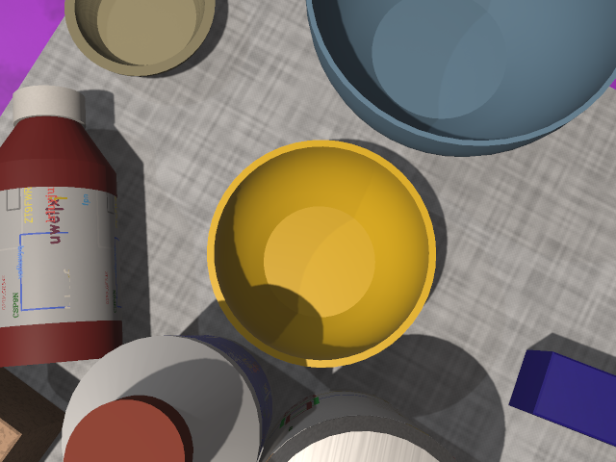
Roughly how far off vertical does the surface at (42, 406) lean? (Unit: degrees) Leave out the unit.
0

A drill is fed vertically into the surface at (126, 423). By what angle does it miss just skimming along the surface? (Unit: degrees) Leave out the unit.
90

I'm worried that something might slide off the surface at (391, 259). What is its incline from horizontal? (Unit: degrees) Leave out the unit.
50

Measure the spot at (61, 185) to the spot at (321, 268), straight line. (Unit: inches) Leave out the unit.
4.7

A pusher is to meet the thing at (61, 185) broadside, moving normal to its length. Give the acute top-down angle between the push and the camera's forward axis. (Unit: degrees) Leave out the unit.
85

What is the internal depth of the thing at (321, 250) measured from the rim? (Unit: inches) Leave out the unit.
1.5

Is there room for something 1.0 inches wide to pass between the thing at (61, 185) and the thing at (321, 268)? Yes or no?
Yes.

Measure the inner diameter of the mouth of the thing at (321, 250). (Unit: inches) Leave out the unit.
3.4

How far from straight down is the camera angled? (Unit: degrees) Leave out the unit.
9

